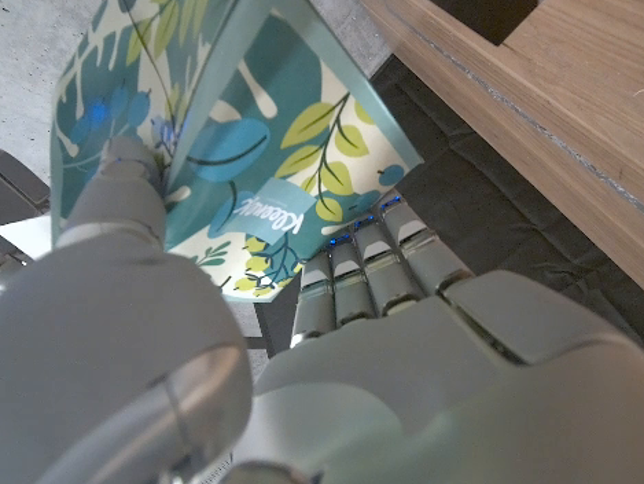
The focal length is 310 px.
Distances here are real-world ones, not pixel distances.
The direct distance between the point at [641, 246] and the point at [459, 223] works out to 337 mm.
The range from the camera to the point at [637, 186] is 286 mm.
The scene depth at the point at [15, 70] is 698 mm.
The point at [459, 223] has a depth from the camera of 687 mm.
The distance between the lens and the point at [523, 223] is 603 mm.
